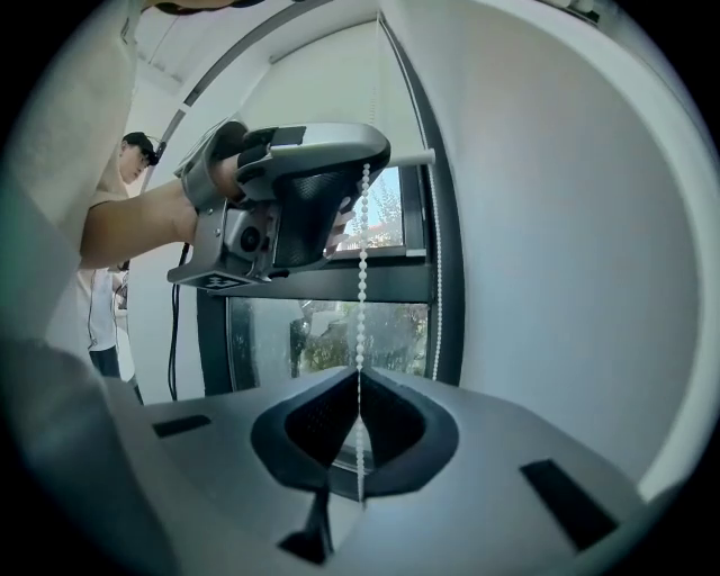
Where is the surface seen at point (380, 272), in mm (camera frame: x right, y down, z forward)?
(35, -24, 298)

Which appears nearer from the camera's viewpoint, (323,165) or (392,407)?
(392,407)

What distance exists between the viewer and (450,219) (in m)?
0.216

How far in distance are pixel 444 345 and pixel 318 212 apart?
222 mm

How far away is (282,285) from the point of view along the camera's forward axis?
36.7cm

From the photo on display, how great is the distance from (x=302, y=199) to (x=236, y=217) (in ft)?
0.161

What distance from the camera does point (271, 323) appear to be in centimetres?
46.8

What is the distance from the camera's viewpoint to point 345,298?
318 mm

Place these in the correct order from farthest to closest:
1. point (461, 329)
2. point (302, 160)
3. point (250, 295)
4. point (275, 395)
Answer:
point (250, 295) > point (461, 329) > point (302, 160) > point (275, 395)

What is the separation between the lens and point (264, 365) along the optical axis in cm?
47.9

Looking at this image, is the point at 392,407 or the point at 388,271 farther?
the point at 388,271

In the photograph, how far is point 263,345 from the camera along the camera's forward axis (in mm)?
480

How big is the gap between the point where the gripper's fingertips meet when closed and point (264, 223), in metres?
0.124

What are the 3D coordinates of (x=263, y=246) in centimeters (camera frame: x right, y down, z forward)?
(-8.0, -3.2, 12.7)

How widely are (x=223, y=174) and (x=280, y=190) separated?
47mm

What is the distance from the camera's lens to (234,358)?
0.519m

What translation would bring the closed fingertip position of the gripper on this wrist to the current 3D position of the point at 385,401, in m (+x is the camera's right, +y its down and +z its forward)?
(0.019, 0.005, -0.030)

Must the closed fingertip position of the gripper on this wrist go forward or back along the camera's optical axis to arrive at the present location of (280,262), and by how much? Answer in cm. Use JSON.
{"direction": "forward", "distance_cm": 2.8}

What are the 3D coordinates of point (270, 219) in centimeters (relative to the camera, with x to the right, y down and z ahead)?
(-7.6, -5.6, 12.8)

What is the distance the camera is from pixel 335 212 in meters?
0.123

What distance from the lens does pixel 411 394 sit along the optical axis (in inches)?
2.69

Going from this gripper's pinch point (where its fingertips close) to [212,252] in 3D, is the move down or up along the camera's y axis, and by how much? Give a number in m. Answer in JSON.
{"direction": "up", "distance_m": 0.075}

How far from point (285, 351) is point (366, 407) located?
44.0 centimetres

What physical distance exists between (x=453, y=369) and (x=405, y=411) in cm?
19.0

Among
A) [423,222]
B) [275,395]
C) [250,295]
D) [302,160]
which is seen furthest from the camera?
[250,295]

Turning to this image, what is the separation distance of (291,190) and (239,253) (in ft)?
0.199

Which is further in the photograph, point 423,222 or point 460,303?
point 423,222
